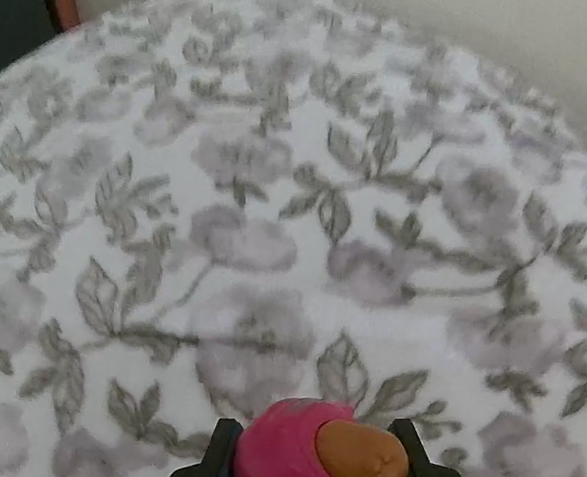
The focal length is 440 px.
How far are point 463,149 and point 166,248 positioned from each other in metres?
0.226

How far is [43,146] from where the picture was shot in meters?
0.330

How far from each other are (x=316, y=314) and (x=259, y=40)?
12.42 inches

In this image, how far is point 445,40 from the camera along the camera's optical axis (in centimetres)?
43.1

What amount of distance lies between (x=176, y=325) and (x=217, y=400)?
0.155 ft

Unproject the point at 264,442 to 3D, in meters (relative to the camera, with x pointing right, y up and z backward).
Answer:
(-0.007, -0.044, -0.088)

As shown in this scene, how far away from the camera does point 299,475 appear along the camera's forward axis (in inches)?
3.13

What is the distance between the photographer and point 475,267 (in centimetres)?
25.1

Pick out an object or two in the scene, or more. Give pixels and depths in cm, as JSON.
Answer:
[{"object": "floral blanket", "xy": [241, 257], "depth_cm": 25.4}]

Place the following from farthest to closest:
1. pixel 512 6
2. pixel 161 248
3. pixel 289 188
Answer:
pixel 512 6
pixel 289 188
pixel 161 248

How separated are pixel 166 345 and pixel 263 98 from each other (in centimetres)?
22.0

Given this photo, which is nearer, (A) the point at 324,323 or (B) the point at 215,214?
(A) the point at 324,323

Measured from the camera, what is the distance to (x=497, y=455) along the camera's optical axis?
18.3cm

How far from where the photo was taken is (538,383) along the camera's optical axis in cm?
20.5

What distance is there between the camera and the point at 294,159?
30.5 cm

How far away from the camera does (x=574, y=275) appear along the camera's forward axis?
0.248 meters

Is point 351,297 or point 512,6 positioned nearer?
point 351,297

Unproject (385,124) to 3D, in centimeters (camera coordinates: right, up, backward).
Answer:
(7.0, 9.0, -33.1)
